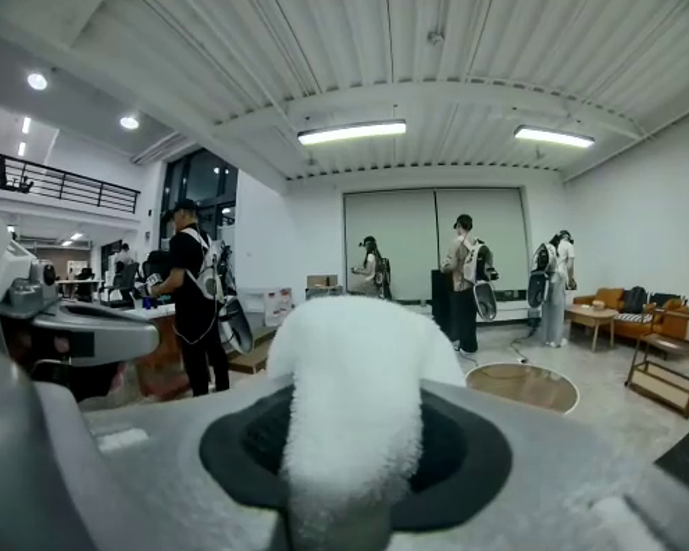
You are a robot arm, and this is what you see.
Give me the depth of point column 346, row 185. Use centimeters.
About 380.3 centimeters.
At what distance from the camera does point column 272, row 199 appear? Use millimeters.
About 4158 millimeters.
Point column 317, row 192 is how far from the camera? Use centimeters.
About 393.8 centimeters.
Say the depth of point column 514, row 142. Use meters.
About 2.278 meters.
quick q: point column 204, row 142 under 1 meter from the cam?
No.
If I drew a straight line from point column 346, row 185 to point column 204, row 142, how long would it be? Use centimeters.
About 247.9 centimeters.
